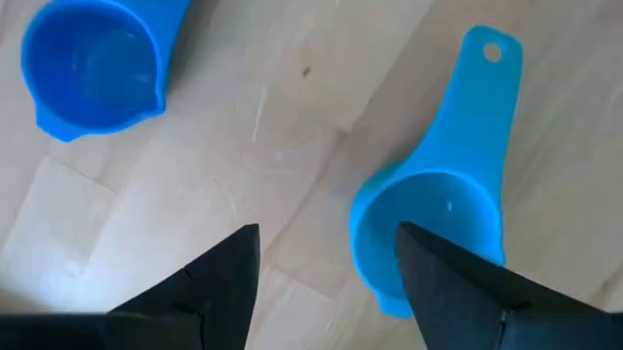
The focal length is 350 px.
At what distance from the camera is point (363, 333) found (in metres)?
0.227

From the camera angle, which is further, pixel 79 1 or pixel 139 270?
pixel 139 270

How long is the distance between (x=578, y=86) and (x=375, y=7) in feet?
0.389

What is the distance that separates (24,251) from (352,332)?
0.209 m

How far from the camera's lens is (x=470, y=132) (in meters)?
0.158

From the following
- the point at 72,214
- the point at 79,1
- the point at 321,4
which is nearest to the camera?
the point at 79,1

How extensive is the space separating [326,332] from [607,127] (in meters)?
0.202

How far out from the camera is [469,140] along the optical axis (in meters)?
0.158

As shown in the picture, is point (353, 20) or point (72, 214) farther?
point (72, 214)

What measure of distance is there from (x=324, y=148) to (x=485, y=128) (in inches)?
3.16

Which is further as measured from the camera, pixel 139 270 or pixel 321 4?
pixel 139 270

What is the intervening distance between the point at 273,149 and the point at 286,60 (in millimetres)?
48

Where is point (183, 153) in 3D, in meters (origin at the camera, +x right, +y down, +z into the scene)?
(-0.072, -0.012, 0.195)

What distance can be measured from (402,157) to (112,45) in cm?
16.4

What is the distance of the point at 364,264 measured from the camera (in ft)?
0.562

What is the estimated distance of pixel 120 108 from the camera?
173 mm

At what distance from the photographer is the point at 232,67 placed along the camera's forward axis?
0.185 meters

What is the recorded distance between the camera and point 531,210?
209 mm

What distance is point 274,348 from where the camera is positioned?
0.227 metres

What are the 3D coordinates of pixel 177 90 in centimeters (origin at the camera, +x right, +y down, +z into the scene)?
(-7.2, -4.5, 18.7)

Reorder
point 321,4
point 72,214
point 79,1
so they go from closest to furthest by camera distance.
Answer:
point 79,1 < point 321,4 < point 72,214

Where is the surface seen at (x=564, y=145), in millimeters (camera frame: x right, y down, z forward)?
(142, -17, 200)

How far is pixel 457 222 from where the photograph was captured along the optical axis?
6.97 inches
